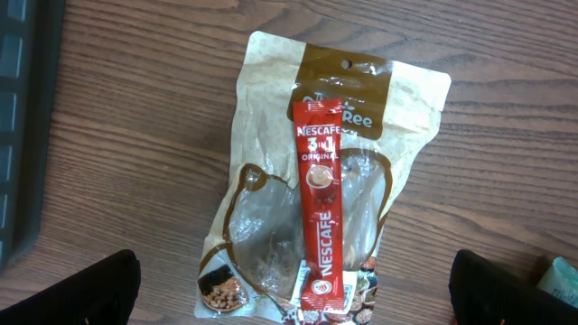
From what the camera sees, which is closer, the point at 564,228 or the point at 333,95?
the point at 333,95

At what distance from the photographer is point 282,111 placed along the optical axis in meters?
0.209

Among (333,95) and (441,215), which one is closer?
(333,95)

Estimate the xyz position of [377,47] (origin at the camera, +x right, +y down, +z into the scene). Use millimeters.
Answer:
(66, -89, 224)

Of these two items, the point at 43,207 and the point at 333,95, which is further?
the point at 43,207

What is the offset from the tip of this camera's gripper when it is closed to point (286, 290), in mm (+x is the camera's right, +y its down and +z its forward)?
(-2, 64, 130)

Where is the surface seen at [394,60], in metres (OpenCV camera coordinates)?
(0.080, -0.080, 0.225)

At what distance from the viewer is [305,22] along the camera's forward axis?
223 mm

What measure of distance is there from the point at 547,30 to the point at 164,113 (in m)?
0.302

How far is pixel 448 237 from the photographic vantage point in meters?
0.245

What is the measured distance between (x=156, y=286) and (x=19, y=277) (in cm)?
13.0

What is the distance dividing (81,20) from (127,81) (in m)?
0.059

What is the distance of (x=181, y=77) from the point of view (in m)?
0.234

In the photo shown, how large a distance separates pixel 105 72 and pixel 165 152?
3.13 inches

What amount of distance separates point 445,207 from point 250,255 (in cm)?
16.4

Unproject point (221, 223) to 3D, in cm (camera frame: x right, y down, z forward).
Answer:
(-5.3, 4.7, 22.8)

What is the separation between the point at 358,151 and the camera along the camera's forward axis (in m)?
0.211

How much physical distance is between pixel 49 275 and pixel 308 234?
0.248 meters

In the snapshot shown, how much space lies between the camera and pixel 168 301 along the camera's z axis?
0.873ft

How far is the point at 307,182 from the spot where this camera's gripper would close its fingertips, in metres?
0.112

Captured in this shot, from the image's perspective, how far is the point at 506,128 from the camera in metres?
0.230

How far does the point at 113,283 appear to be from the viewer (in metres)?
0.081

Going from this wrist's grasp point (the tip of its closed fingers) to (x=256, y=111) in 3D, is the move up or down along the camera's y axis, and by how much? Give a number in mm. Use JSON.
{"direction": "up", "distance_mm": 72}

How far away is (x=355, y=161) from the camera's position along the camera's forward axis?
21.2cm

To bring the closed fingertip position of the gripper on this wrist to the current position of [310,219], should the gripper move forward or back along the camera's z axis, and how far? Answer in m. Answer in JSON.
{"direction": "forward", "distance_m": 0.114}
